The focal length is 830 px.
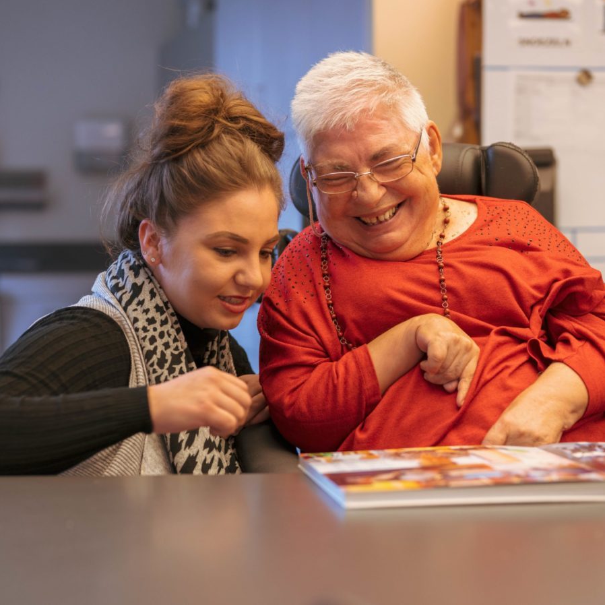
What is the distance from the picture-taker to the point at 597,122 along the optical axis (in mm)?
3838

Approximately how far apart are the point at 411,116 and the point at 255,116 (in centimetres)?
27

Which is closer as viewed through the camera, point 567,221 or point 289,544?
point 289,544

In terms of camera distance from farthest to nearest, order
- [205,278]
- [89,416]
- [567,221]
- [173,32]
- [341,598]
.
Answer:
[173,32] → [567,221] → [205,278] → [89,416] → [341,598]

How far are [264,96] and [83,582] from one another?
156 inches

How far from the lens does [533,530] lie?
2.43 feet

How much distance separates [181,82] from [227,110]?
10cm

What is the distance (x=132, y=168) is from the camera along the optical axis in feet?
4.61

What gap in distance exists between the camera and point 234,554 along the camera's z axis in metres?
0.68

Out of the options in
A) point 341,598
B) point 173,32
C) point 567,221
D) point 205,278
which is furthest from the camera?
point 173,32

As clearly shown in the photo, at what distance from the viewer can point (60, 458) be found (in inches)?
36.8

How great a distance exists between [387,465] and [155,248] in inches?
24.3

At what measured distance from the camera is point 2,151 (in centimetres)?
451

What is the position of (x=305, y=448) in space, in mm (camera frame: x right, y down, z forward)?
(5, 240, 1365)

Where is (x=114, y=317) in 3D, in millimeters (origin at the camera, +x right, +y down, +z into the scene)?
(-282, 23, 1246)

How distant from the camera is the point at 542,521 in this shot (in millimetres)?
765

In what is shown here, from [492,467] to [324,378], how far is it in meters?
0.49

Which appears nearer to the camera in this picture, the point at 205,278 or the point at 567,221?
the point at 205,278

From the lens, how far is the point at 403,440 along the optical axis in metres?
1.31

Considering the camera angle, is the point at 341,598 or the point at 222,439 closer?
the point at 341,598

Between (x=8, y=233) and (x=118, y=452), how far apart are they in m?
3.64

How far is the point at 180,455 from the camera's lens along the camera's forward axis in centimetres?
124

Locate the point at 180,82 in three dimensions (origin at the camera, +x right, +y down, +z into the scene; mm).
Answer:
(-203, -366, 1381)
